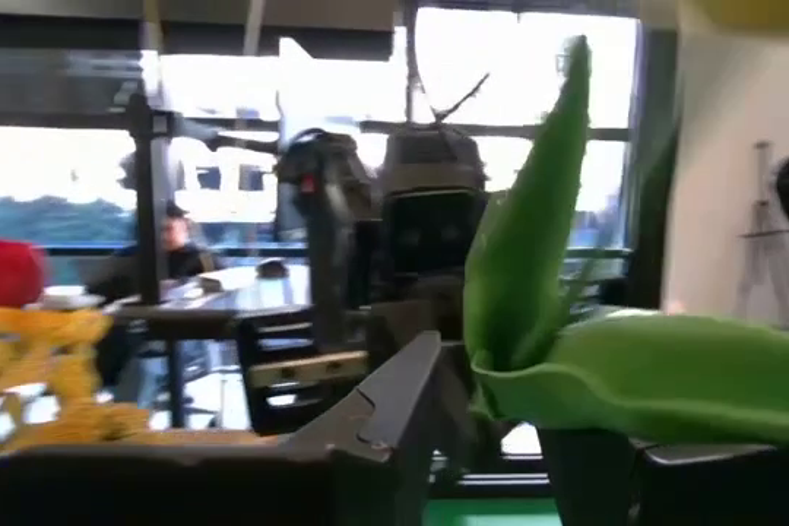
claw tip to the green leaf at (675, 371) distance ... 4.6 cm
